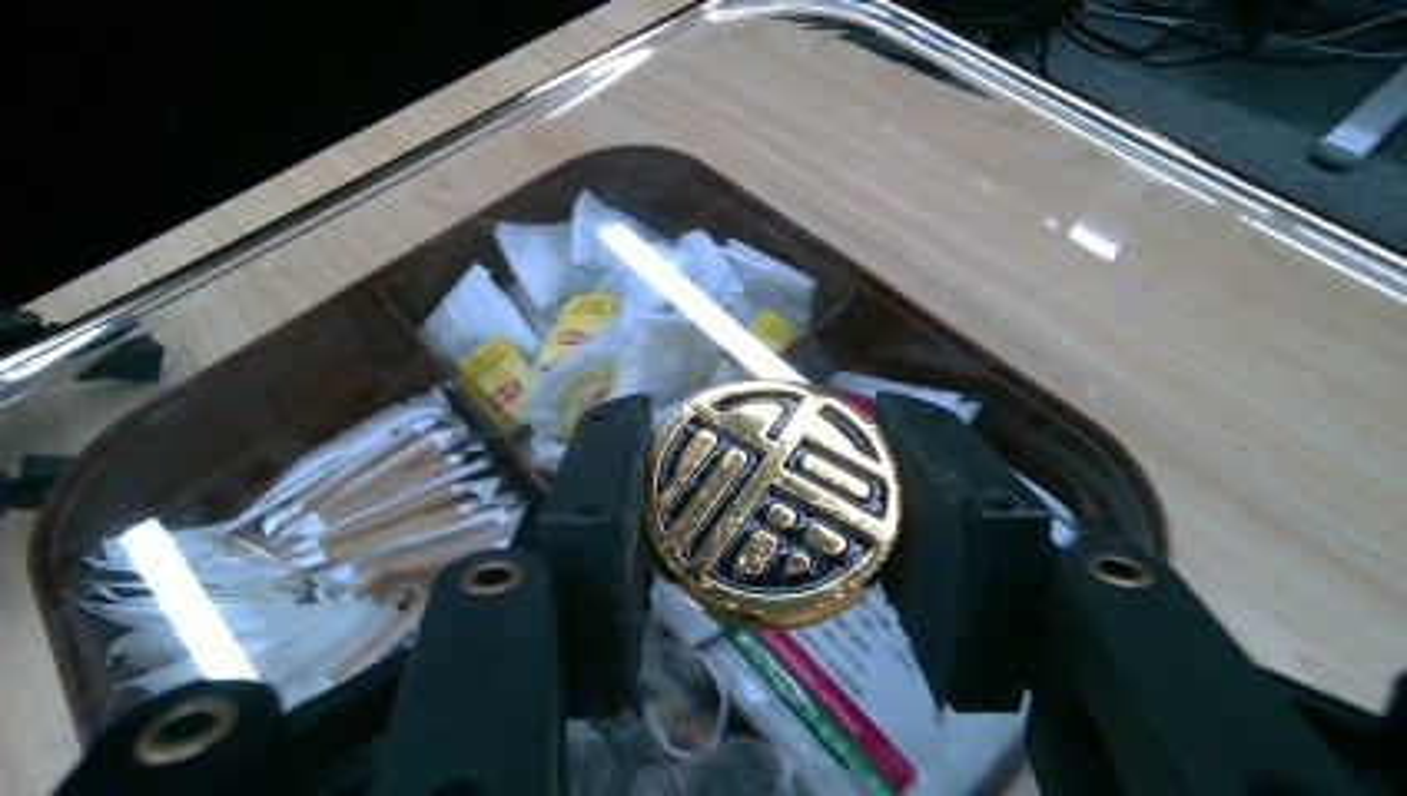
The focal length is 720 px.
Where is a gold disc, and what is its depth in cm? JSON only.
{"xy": [774, 482], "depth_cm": 9.0}
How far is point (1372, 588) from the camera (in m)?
0.234
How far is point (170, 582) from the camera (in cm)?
21.5
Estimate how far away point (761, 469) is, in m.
0.090
